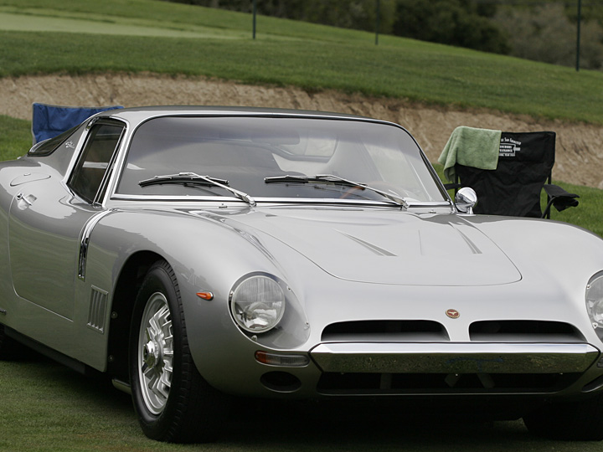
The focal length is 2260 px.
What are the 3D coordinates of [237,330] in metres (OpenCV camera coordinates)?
(-0.25, 0.40, 8.72)

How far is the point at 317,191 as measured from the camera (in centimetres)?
1141

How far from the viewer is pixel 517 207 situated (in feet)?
74.0

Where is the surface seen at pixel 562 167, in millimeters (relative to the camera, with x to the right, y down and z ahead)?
(6027, -1345, 52241)

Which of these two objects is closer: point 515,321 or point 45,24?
point 515,321

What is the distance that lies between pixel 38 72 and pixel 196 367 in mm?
39617

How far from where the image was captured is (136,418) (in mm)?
10481

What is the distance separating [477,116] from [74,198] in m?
43.0

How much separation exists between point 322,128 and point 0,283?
6.84ft

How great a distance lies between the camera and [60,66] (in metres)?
48.9

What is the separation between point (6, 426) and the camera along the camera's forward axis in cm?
975

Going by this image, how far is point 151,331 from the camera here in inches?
383

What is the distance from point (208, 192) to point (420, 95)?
1734 inches

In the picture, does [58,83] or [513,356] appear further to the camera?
[58,83]

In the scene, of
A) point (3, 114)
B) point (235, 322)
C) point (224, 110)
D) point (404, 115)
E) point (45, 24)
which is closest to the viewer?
point (235, 322)

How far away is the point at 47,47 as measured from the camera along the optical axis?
175 ft

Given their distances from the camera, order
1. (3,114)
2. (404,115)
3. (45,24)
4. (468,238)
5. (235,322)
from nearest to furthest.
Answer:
1. (235,322)
2. (468,238)
3. (3,114)
4. (404,115)
5. (45,24)

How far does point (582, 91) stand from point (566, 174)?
632 inches

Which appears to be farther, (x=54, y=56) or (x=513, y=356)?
(x=54, y=56)

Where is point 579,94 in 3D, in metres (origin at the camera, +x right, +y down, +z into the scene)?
(8.09, -3.85, 65.90)

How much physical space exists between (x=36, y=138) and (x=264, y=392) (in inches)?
684

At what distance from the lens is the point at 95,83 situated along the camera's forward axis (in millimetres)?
48859

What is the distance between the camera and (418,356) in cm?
872
